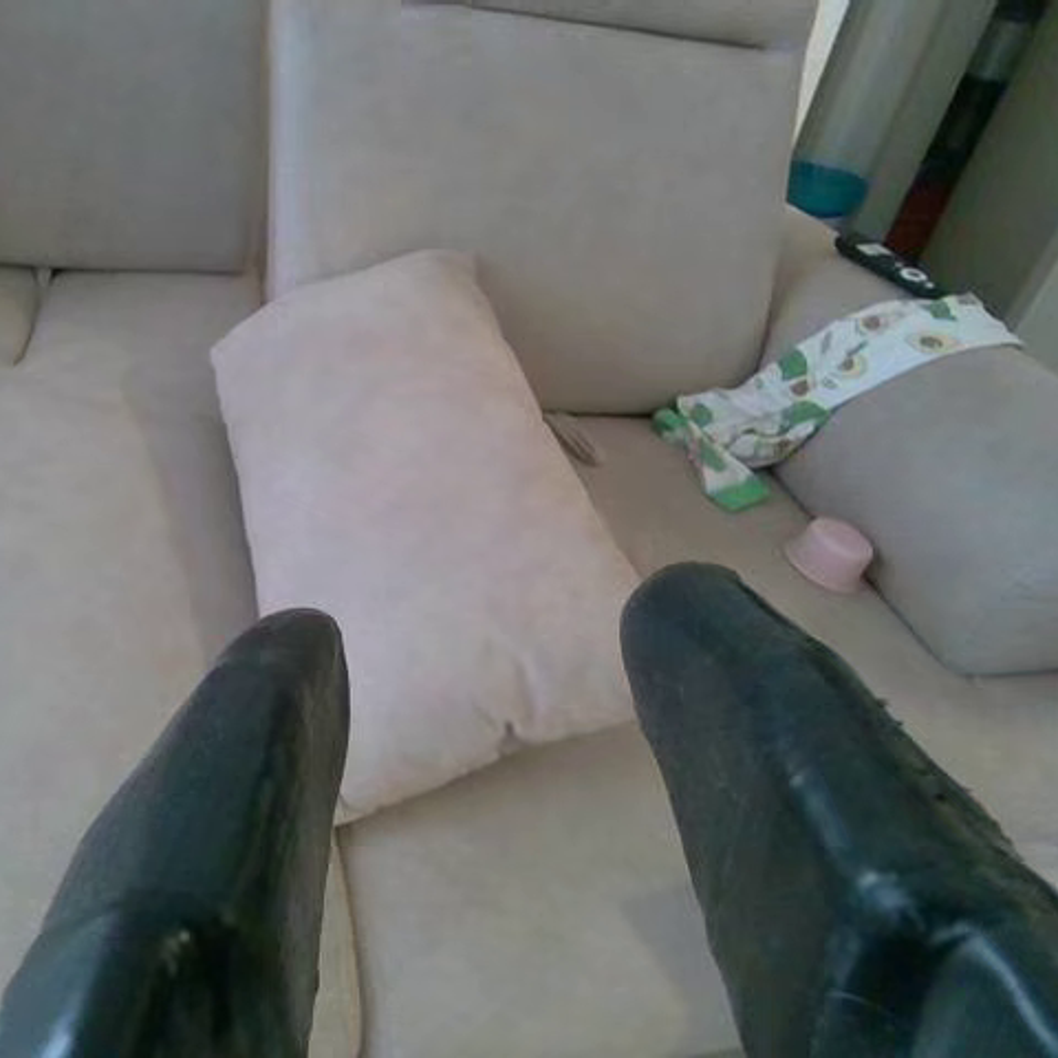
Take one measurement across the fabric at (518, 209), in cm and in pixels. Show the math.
Physical span: about 57.4 cm
Endpoints: (272, 176), (777, 244)
Apparent span = sqrt((777 - 272)^2 + (244 - 176)^2) = 510 px
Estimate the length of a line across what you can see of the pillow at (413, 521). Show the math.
Physical span: about 25.5 cm
Endpoints: (256, 578), (569, 466)
Apparent span = sqrt((569 - 256)^2 + (578 - 466)^2) = 332 px
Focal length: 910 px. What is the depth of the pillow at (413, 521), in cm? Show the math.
Depth = focal length * physical span / apparent span = 910 * 25.5 / 332 = 69.9 cm
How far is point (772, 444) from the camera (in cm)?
99.5
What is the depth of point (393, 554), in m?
0.619
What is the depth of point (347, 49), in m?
0.869
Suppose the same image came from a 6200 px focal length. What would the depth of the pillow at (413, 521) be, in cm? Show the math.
Depth = focal length * physical span / apparent span = 6200 * 25.5 / 332 = 476.2 cm
